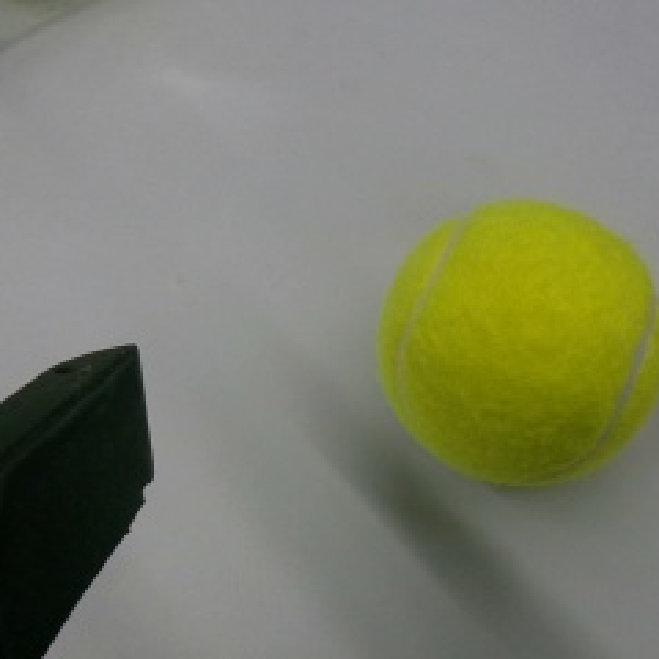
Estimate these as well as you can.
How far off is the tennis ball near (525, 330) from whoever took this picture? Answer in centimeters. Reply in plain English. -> Looking through the camera, the tennis ball near (525, 330) is about 11.3 cm away.
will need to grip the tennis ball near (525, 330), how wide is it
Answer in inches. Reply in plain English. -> The width across the tennis ball near (525, 330) works out to 2.4 in.
